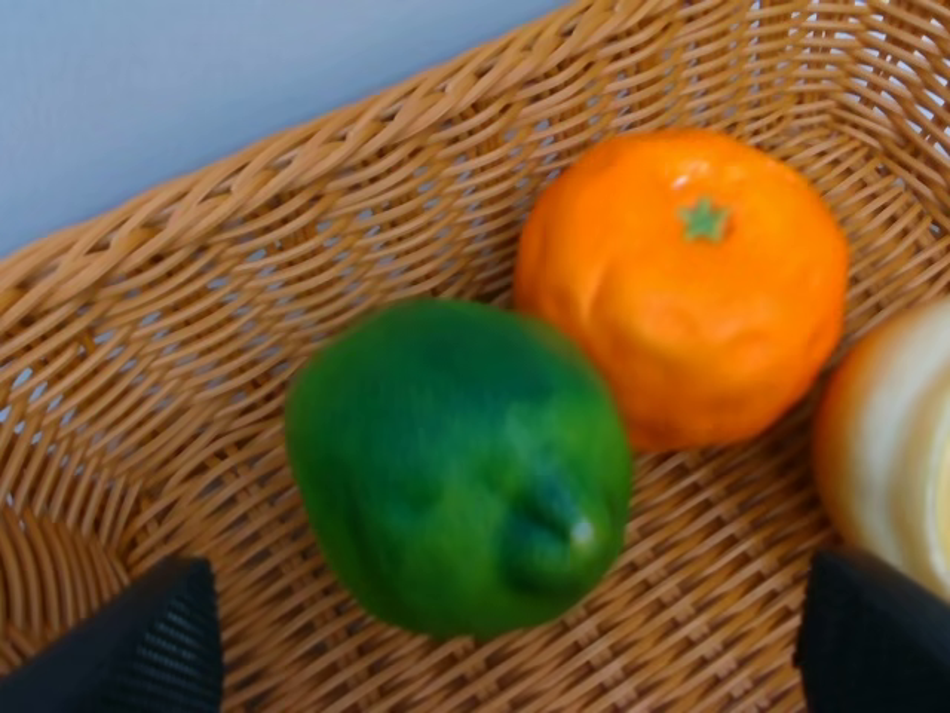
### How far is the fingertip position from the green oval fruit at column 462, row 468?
Close to 0.021 m.

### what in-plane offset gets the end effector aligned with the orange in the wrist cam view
0.035 m right and 0.023 m up in the end effector's frame.

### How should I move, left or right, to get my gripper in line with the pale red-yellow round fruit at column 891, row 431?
Right, no doubt.

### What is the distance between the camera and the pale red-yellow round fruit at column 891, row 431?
I'd say 0.171 m.

